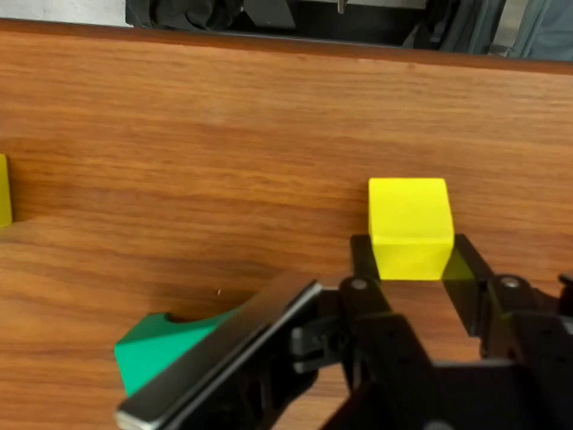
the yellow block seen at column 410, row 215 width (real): 3.0 centimetres
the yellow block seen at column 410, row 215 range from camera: 16.2 centimetres
